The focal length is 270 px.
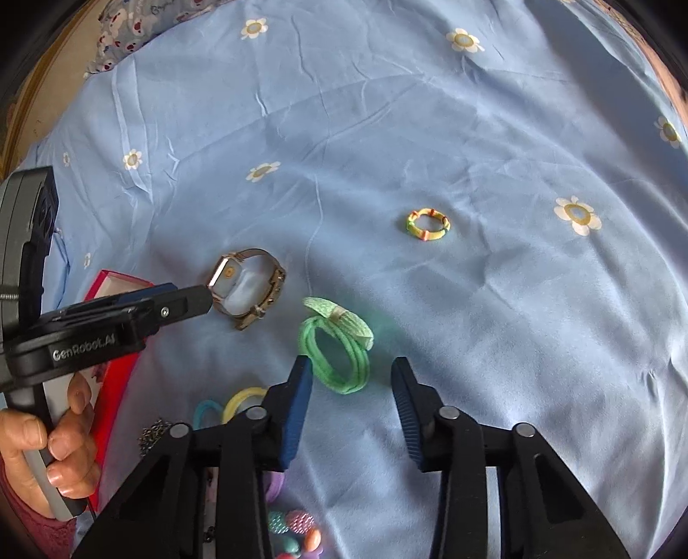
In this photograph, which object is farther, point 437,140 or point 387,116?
point 387,116

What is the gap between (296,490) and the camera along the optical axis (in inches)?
4.06

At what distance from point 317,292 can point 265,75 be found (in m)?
0.369

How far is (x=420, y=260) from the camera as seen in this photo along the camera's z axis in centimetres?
15.2

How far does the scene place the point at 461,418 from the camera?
0.241ft

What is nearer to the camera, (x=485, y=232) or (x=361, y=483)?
(x=361, y=483)

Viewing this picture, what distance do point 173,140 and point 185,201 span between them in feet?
0.485

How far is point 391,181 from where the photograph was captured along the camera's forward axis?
0.700 ft

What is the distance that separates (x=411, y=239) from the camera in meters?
0.167

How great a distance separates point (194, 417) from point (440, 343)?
15.9 cm

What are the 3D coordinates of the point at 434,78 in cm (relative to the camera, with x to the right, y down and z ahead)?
(10.8, -27.5, 23.8)

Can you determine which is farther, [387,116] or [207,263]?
[387,116]

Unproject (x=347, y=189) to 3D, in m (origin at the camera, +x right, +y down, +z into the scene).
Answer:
(-0.002, -0.091, 0.216)

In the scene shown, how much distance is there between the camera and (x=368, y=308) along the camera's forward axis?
0.462 ft

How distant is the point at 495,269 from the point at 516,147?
18.4 cm

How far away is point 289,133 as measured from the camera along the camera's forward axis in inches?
11.51

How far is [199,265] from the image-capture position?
8.76 inches
